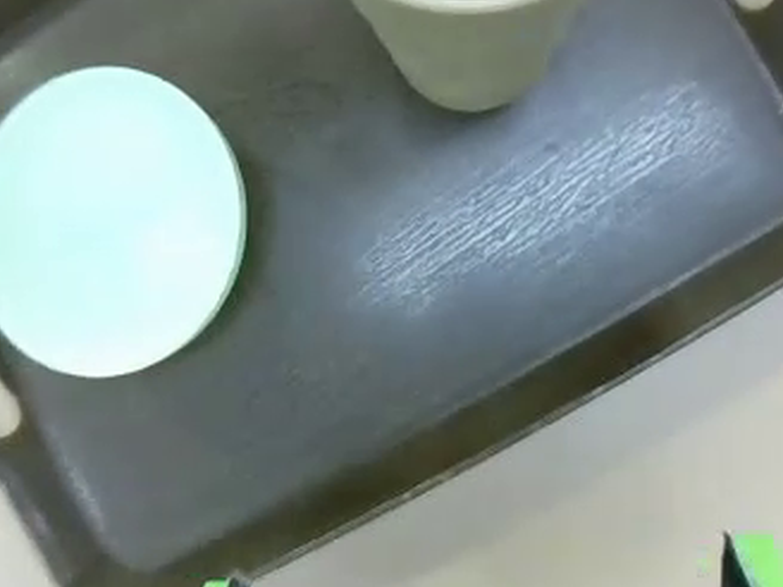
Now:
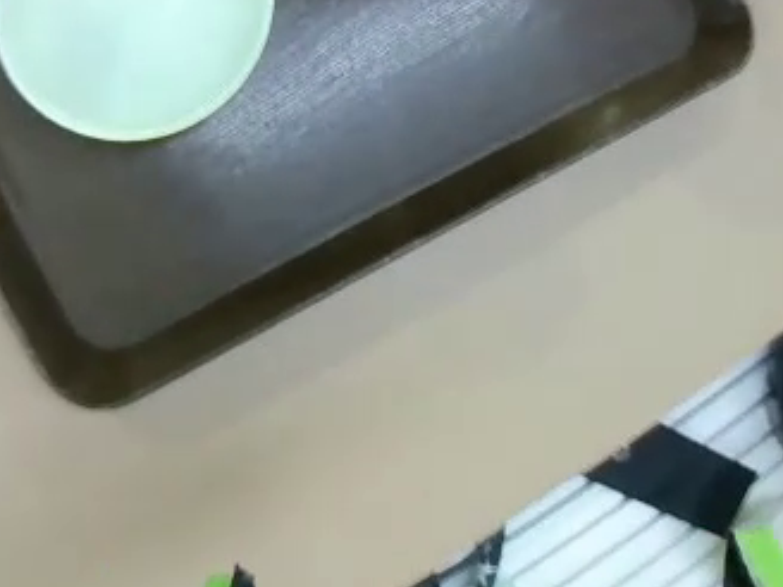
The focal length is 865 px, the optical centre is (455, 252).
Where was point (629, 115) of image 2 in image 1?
[728, 297]
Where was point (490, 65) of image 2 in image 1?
[546, 253]
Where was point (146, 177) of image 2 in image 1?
[161, 400]
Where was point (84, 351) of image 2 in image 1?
[111, 571]
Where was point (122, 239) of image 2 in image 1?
[141, 463]
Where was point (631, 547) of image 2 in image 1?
out of view
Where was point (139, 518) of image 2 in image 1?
out of view
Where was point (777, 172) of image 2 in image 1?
out of view
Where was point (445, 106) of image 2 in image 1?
[491, 307]
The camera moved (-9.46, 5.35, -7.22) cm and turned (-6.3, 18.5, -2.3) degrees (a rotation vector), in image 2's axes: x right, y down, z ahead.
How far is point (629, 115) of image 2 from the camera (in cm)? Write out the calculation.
Match in image 1: (728, 297)
Lens distortion: too large to triangulate
Depth ≈ 44.7 cm
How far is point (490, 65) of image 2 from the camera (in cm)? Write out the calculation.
Match in image 1: (546, 253)
Lens distortion: small
Without the rotation = (546, 253) rotated by (6.3, -18.5, 2.3) degrees = (265, 154)
Disparity in x = 265 - 490 = -225 px
Pixels from centre = 265 - 455 = -190 px
Depth = (focal length × move right - pixels from centre × move ahead) / disparity = (865 × (-9.46) - (-190) × (-7.22)) / (-225) = (-8182.9 - 1371.8) / (-225) = -9554.7 / (-225) = 42.5 cm
